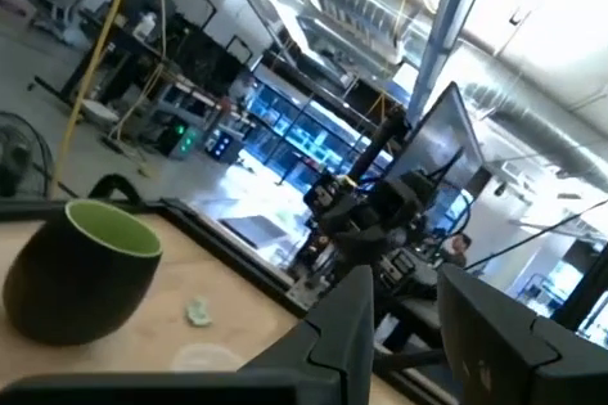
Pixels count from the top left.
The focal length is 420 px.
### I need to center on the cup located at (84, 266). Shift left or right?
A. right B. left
B

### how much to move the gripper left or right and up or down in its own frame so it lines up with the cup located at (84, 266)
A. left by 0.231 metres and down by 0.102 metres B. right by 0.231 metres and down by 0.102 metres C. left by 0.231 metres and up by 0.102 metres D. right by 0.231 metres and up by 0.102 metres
A

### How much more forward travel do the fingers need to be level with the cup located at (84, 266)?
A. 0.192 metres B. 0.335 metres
A

